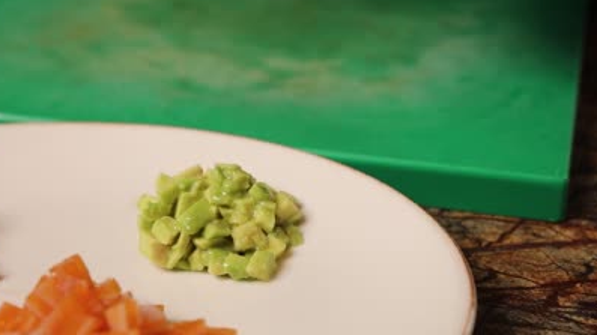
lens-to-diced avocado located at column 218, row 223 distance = 69.8 cm
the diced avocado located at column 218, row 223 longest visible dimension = 7.3 cm
